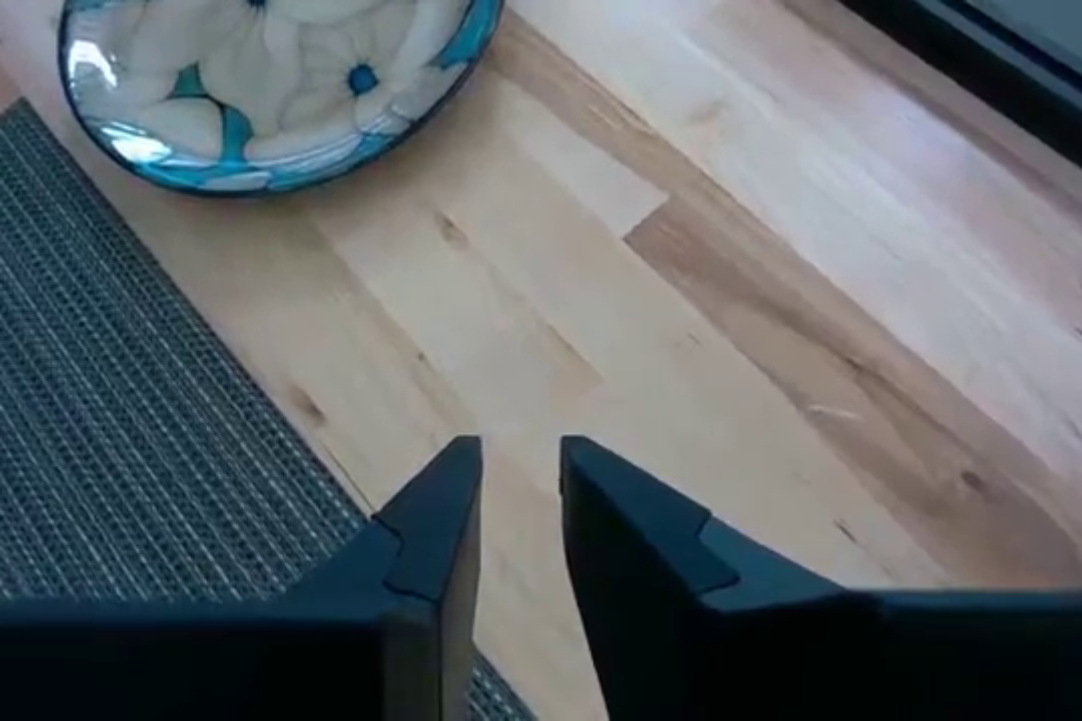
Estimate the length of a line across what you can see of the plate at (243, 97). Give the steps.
Actual span ≈ 17.4 cm
Edges: (69, 98), (449, 98)
Apparent span = 449 − 69 = 380 px
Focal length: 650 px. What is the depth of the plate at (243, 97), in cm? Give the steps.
Distance = focal length × actual span / apparent span = 650 × 17.4 / 380 = 29.8 cm
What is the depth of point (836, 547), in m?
0.225
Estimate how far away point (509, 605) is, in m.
0.233
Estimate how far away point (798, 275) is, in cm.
25.5
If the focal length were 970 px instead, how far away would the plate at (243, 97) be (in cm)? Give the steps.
Distance = focal length × actual span / apparent span = 970 × 17.4 / 380 = 44.4 cm
